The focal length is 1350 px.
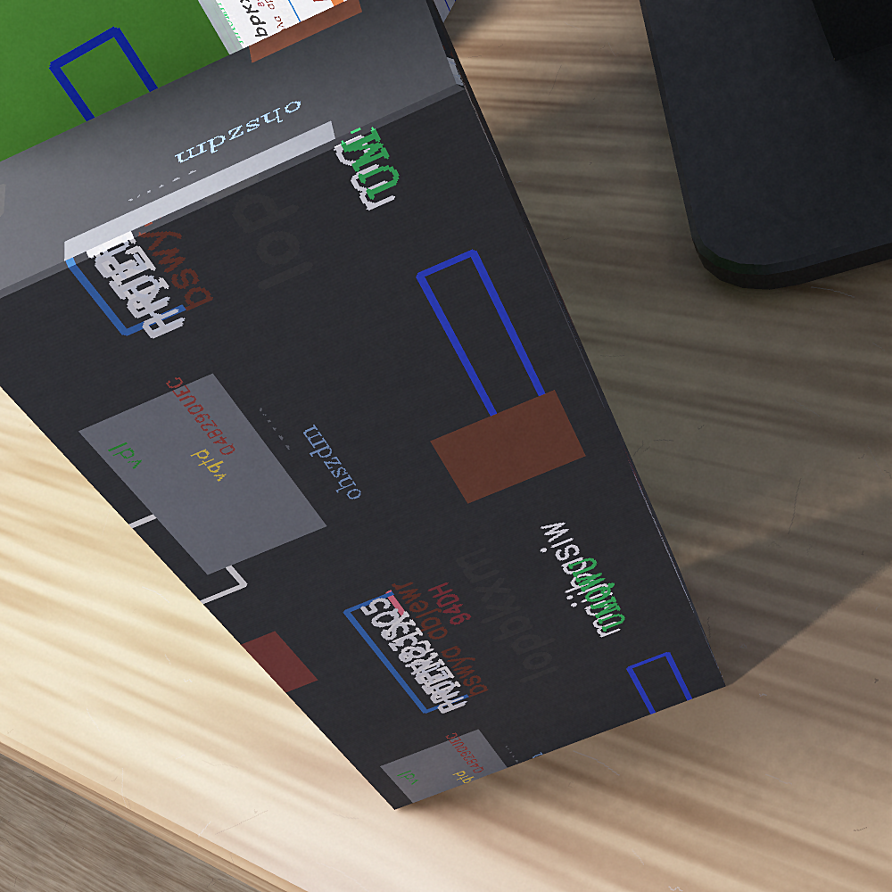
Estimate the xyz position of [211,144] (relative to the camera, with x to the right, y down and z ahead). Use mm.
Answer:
(-35, -45, 203)

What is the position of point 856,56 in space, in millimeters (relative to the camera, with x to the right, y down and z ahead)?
(127, -121, 419)

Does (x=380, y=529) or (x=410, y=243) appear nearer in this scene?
(x=410, y=243)

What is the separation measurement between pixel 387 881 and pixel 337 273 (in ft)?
0.550

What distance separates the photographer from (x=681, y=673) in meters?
0.306

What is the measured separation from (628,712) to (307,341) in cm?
14.1

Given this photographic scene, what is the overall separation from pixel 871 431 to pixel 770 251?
0.066 m

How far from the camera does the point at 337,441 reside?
0.233 metres

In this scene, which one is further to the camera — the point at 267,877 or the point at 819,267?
the point at 819,267

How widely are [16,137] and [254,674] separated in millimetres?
179

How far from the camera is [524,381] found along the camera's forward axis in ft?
0.760

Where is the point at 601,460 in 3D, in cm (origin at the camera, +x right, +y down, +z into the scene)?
(2.9, 0.3, 25.0)

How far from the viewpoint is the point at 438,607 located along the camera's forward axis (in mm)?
272

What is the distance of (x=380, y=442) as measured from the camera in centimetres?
23.6

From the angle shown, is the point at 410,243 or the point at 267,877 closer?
the point at 410,243

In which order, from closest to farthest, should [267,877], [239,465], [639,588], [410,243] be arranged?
1. [410,243]
2. [239,465]
3. [639,588]
4. [267,877]

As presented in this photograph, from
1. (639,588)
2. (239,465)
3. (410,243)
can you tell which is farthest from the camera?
(639,588)

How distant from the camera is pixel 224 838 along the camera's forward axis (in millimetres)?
339

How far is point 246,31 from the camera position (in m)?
0.529

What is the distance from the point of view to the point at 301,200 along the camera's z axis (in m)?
0.197

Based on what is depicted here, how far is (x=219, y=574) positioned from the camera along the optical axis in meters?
0.252

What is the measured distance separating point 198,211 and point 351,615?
10.1 cm

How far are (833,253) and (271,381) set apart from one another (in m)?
0.209
